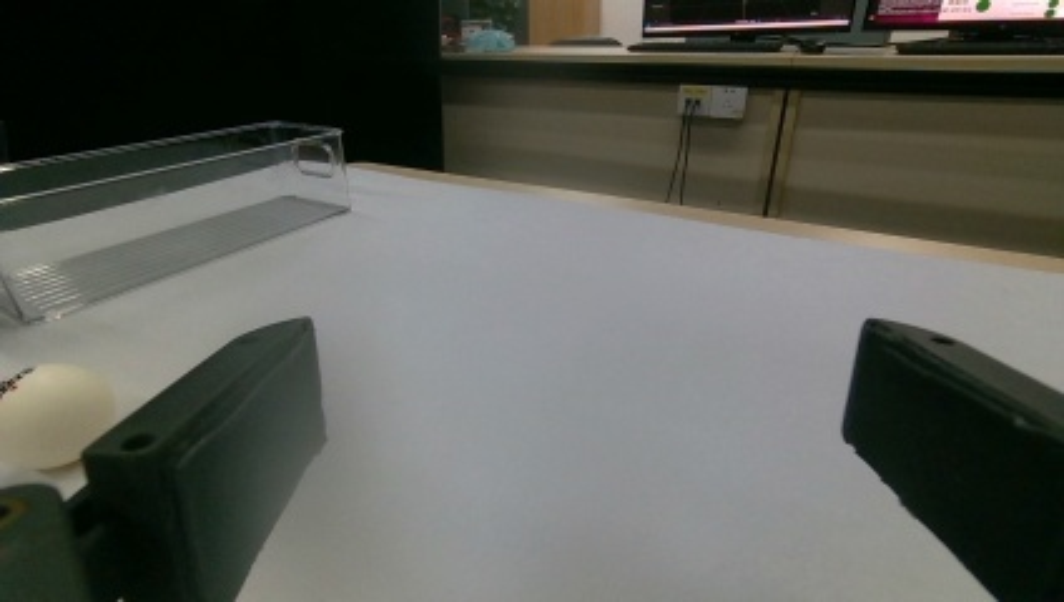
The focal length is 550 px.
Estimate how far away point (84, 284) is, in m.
0.334
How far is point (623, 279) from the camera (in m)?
0.358
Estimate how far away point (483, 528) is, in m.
0.187
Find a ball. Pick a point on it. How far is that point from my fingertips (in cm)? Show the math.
Where the fingertips would meet: pixel (574, 332), depth ≈ 11.2 cm
Ball: pixel (48, 415), depth ≈ 19.6 cm
Ahead = object depth - fingertip depth = 19.6 - 11.2 = 8.4 cm
Right of the fingertips ≈ -18.3 cm
Down from the fingertips ≈ 3.5 cm
Straight-line distance = √(ahead² + right² + down²) = √(8.4² + (-18.3)² + 3.5²) = 20.4 cm
